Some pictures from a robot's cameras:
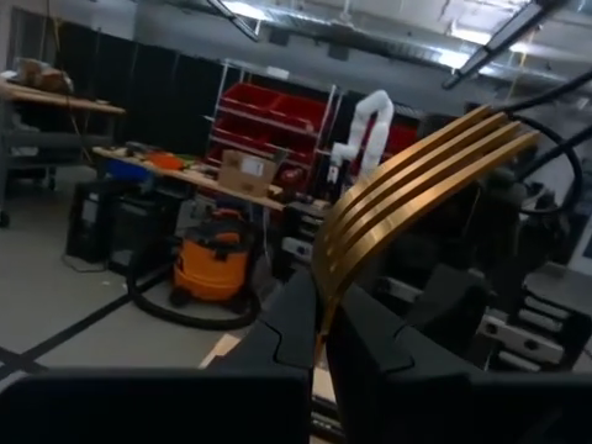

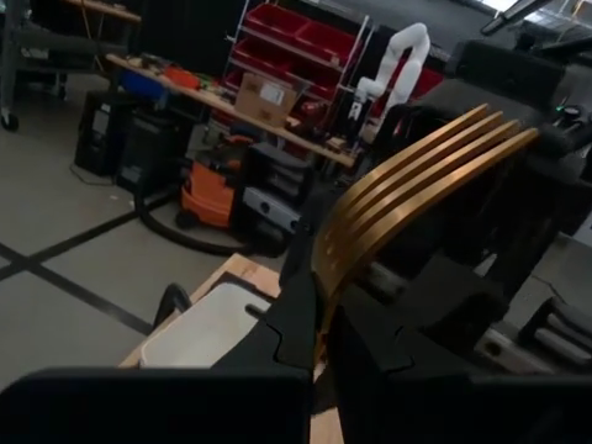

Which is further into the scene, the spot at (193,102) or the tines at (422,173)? spot at (193,102)
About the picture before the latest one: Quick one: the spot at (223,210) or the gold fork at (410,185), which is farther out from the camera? spot at (223,210)
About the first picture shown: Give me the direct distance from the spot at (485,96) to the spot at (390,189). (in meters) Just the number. 5.43
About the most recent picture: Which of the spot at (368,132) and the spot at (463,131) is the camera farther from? spot at (368,132)
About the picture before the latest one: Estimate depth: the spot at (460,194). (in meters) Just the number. 0.23
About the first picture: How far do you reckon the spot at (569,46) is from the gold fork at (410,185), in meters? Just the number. 4.77
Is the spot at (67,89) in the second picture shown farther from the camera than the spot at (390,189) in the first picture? Yep
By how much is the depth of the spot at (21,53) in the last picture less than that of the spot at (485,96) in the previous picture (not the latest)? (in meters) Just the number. 1.86
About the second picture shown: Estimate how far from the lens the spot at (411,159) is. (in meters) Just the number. 0.09
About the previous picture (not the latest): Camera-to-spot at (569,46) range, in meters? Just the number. 3.77
